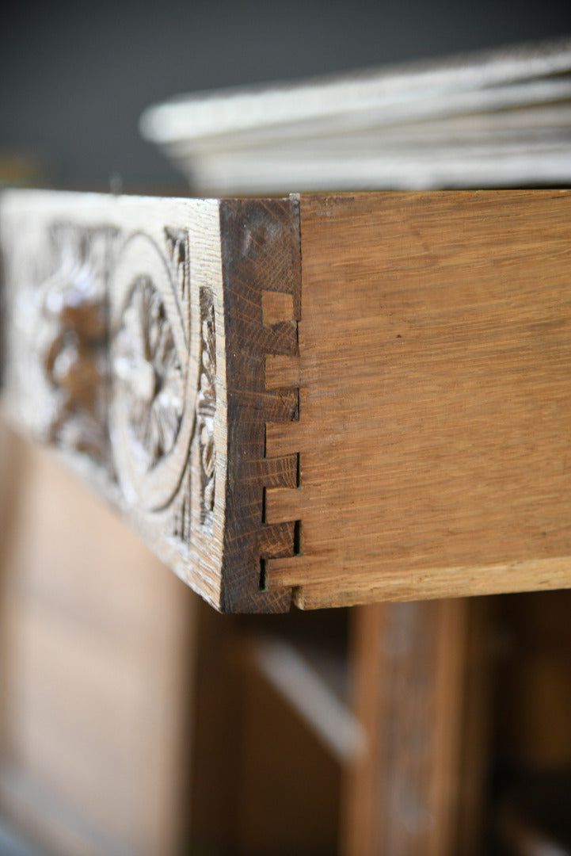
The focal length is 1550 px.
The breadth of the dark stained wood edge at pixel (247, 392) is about 0.02 meters.
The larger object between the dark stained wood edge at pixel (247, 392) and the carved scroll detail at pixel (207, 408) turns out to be the dark stained wood edge.
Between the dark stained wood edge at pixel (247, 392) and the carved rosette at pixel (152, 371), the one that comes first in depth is the dark stained wood edge.
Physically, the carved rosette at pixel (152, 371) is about 0.10 meters in length.
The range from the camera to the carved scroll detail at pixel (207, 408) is 0.50 meters.
